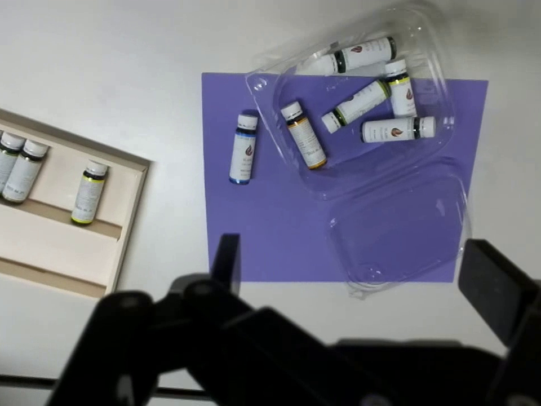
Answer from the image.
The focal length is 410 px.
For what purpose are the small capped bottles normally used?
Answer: Holding small amounts of liquid
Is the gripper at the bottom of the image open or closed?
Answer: Open
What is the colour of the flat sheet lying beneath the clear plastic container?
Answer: Purple
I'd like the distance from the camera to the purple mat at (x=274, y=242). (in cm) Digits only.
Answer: 52.6
